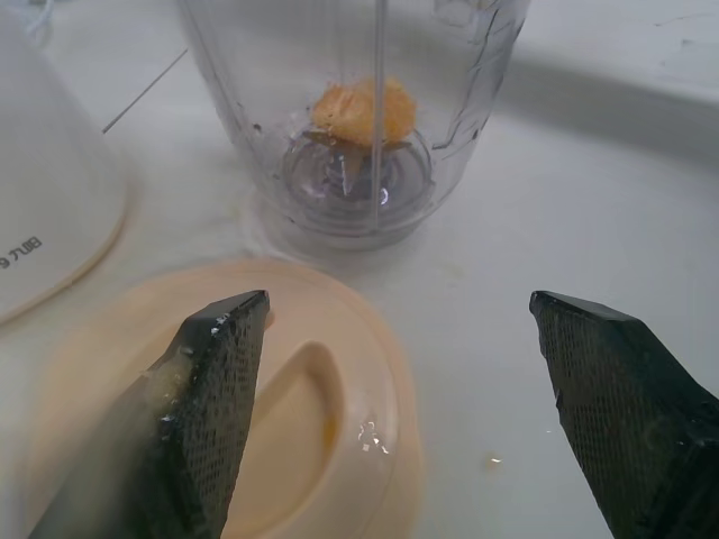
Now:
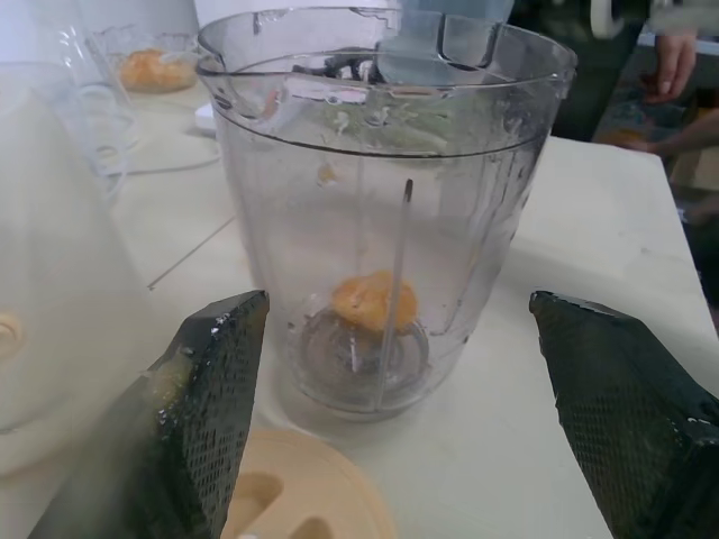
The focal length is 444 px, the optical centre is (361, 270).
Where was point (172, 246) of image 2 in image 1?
[125, 82]
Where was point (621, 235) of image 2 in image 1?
[656, 23]
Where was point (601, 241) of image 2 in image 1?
[631, 33]
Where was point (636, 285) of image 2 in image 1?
[670, 81]
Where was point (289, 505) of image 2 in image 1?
[283, 334]
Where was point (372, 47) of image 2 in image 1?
out of view
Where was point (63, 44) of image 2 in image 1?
out of view
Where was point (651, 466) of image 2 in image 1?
on the gripper
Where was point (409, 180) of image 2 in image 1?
out of view
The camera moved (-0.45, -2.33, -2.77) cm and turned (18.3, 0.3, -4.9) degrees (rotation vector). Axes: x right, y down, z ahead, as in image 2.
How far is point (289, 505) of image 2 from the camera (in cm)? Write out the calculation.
In image 1: (283, 334)
Lens distortion: small
Without the rotation = (283, 334) rotated by (-18.3, -0.3, 4.9) degrees = (260, 483)
Disparity in x = 260 - 289 = -29 px
Pixels from centre = 260 - 361 = -101 px
Depth = (focal length * move right - pixels from centre * move ahead) / disparity = (444 * (-0.45) - (-101) * (-2.77)) / (-29) = (-199.8 - 279.77) / (-29) = -479.57 / (-29) = 16.5 cm
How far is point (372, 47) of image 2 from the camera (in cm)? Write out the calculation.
In image 1: out of view, so can't triangulate
Depth: about 20.8 cm
